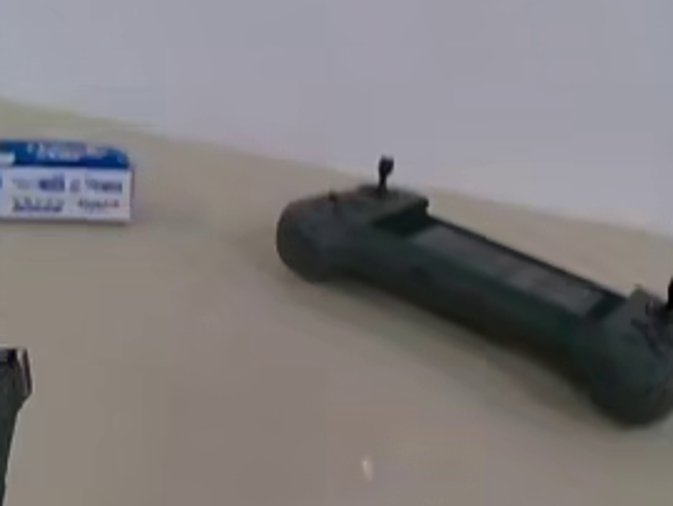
camera depth of the spot at (547, 277): 52.7 centimetres
dist the spot at (400, 270) to the spot at (71, 155): 19.2 centimetres
the spot at (1, 185) depth estimate: 52.5 centimetres
lens-to-spot at (472, 257) distance: 52.6 centimetres
the spot at (143, 178) camera distance: 62.4 centimetres
